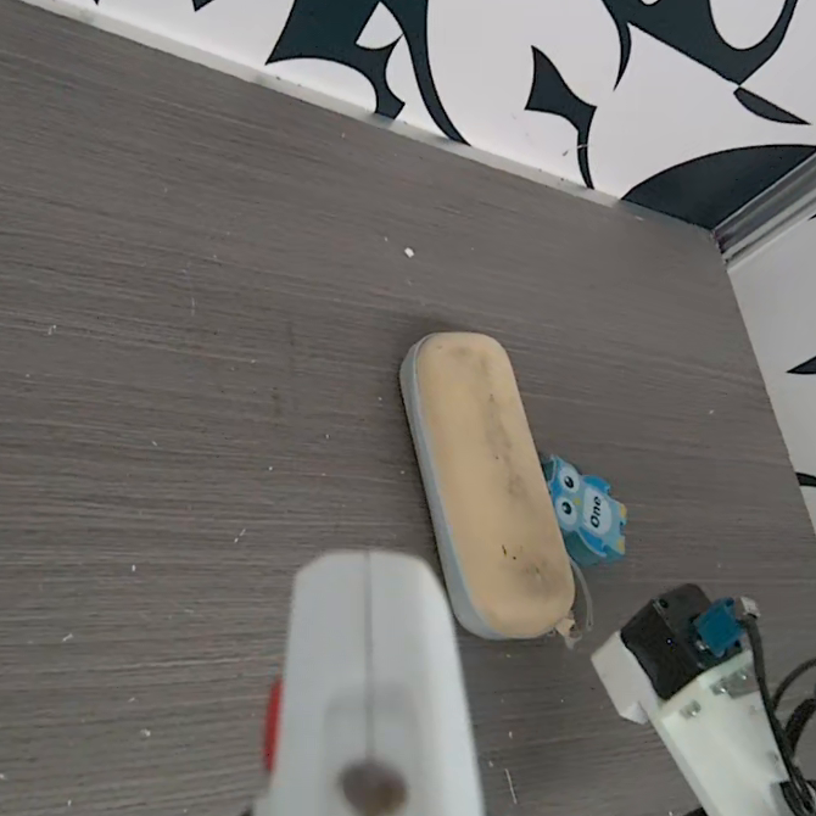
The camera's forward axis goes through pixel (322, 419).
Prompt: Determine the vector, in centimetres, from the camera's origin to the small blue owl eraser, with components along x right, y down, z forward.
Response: [15.7, 7.2, 54.9]

